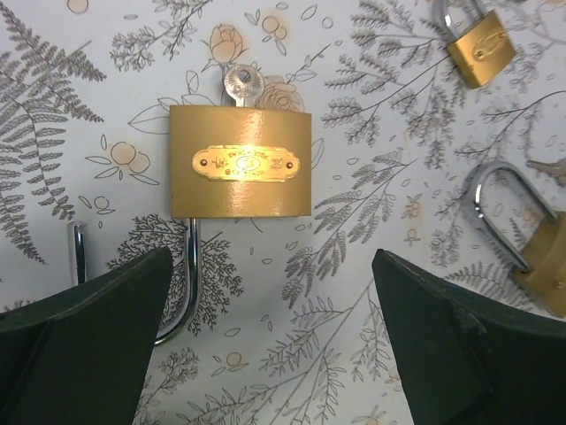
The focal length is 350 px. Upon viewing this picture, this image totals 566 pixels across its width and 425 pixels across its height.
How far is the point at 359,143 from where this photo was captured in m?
0.193

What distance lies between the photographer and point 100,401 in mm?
91

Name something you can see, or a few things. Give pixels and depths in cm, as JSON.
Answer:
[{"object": "larger padlock", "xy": [240, 163], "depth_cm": 15.6}]

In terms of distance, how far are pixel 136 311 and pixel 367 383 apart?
0.148m

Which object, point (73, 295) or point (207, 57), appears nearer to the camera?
point (73, 295)

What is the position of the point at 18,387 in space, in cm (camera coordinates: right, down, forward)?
(-4.7, 3.1, 6.2)

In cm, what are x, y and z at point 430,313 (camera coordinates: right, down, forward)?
(4.3, 2.8, 9.7)

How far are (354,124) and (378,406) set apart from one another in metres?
0.165

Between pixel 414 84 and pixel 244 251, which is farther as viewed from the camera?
pixel 414 84

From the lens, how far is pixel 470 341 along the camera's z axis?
77mm

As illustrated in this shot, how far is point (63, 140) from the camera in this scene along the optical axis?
15.1 centimetres

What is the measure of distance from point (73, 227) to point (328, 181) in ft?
0.411

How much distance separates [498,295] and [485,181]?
77 mm

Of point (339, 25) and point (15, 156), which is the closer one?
point (15, 156)

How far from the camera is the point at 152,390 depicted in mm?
166

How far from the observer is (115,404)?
3.89 inches

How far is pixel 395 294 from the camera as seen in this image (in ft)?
0.409

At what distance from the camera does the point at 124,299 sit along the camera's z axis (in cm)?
10.4
